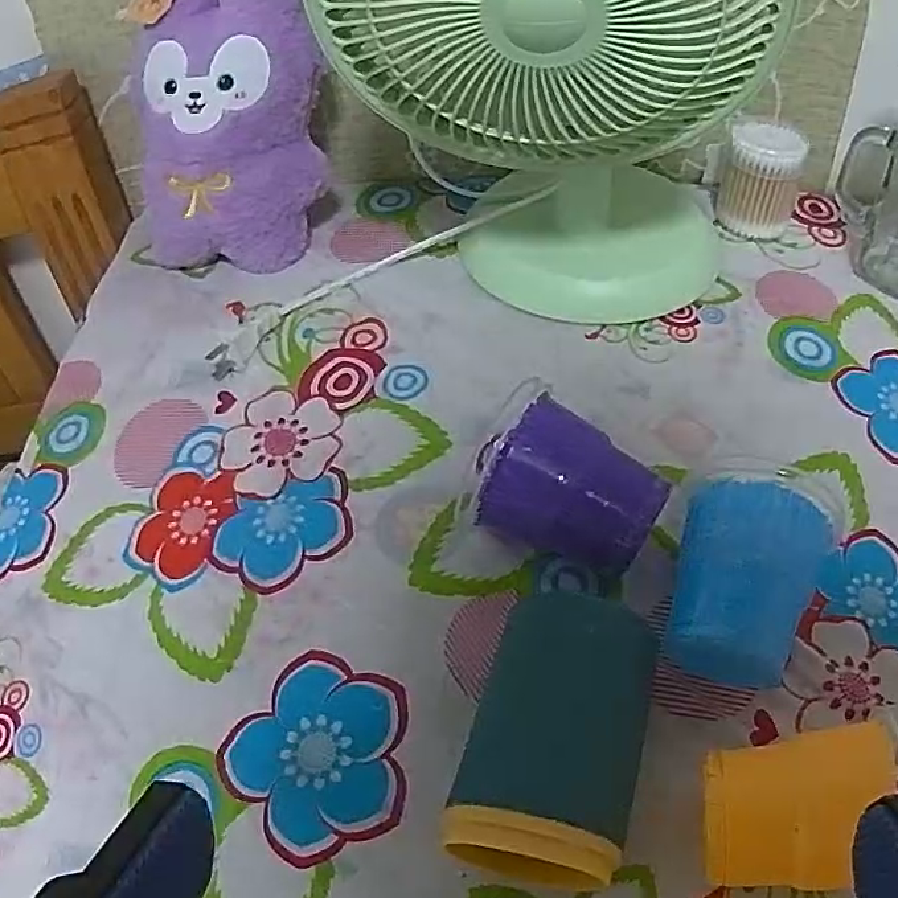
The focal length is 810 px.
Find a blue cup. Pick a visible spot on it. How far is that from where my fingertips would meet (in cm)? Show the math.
Where the fingertips would meet: at (527, 771), depth ≈ 13.1 cm
Blue cup: at (759, 536), depth ≈ 32.9 cm
Ahead = object depth - fingertip depth = 32.9 - 13.1 = 19.8 cm
Right of the fingertips ≈ 9.6 cm
Down from the fingertips ≈ -4.5 cm
Total distance = sqrt(ahead^2 + right^2 + down^2) = sqrt(19.8^2 + 9.6^2 + (-4.5)^2) = 22.5 cm
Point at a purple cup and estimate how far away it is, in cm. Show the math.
Pixel: (561, 488)
Edge pixels: (488, 442), (648, 530)
Span in the image = sqrt((648 - 488)^2 + (530 - 442)^2) = 183 px
Physical span ≈ 7.9 cm
Distance = focal length * physical span / span in the image = 810 * 7.9 / 183 = 35.0 cm
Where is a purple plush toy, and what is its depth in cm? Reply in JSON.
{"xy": [224, 64], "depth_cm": 41.5}
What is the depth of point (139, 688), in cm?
35.8
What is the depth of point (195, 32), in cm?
40.6
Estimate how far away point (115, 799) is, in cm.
32.8
